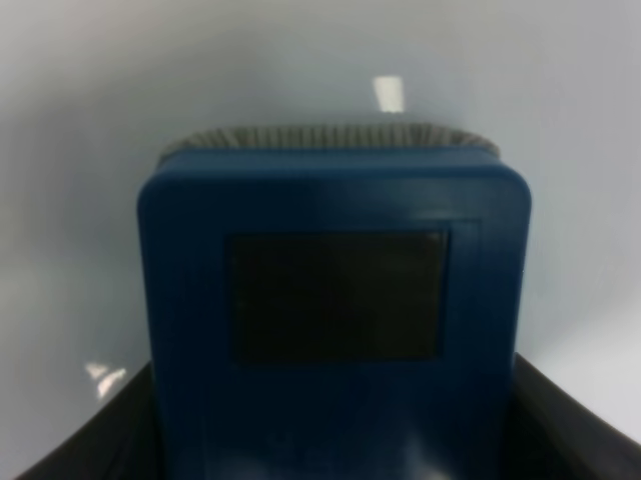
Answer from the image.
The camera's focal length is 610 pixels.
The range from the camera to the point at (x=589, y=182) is 12.1 cm.
